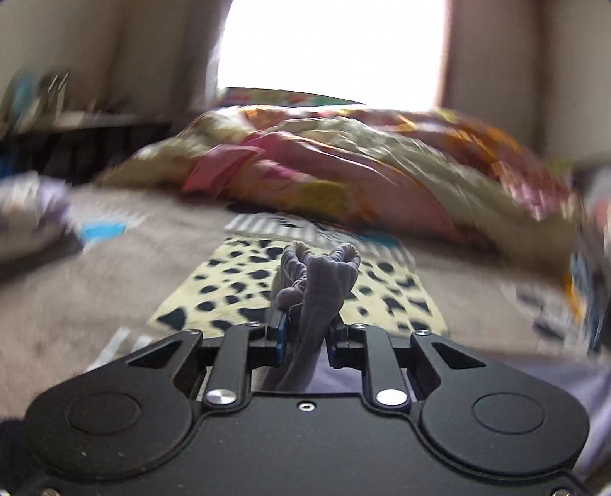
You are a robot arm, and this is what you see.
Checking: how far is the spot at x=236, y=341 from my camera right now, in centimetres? Around 8.8 cm
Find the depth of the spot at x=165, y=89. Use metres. Around 1.381 m
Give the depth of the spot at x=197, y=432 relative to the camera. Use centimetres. Around 4.8 cm
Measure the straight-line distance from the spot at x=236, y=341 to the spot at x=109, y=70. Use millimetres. Around 2157 mm
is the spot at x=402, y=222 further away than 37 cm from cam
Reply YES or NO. YES
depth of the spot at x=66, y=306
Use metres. Around 0.203 m
